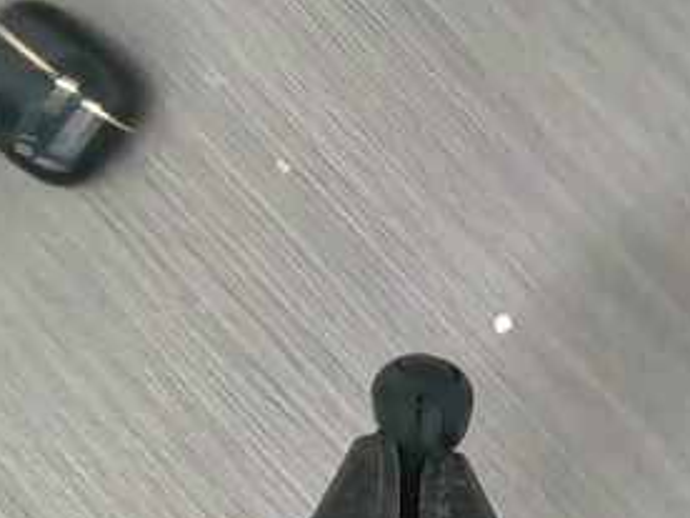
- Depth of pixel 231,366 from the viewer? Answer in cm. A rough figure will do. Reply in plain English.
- Pixel 231,366 lies at roughly 30 cm from the camera.
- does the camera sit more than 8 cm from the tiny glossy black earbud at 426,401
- Yes.
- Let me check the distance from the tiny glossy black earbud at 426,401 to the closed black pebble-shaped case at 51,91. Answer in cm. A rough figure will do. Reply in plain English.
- The real-world distance between the tiny glossy black earbud at 426,401 and the closed black pebble-shaped case at 51,91 is approximately 19 cm.
